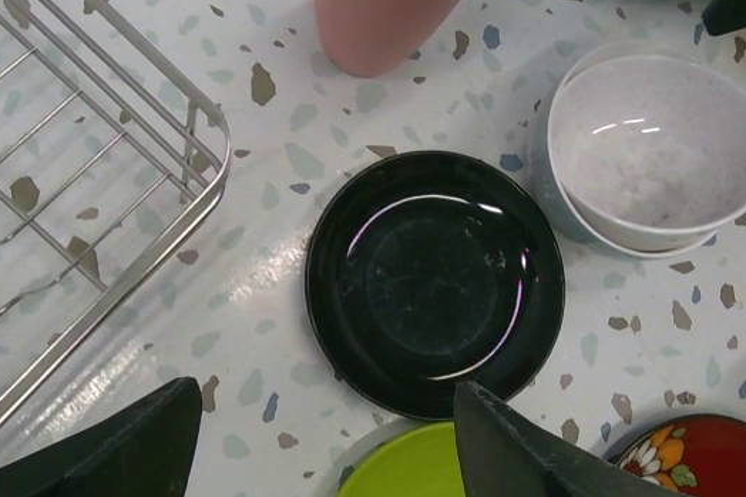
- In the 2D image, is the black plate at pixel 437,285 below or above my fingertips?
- above
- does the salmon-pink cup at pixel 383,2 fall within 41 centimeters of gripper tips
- yep
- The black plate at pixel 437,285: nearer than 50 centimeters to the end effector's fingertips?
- yep
